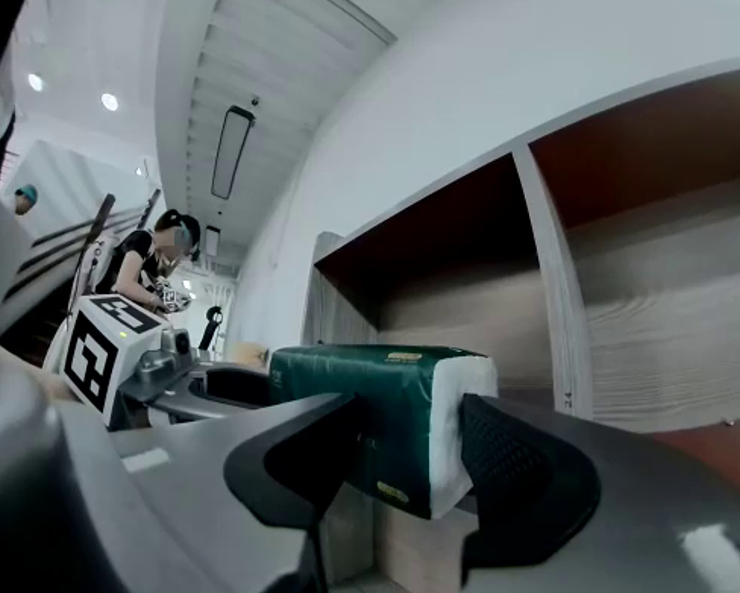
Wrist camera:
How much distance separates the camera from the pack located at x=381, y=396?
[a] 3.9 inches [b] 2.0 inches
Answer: [a] 3.9 inches
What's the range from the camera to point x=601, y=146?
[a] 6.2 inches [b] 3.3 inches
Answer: [b] 3.3 inches
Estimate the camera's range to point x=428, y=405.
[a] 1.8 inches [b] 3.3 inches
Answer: [b] 3.3 inches
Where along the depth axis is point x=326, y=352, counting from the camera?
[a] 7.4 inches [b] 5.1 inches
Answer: [b] 5.1 inches
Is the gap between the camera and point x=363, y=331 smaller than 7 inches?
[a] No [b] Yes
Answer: [a] No
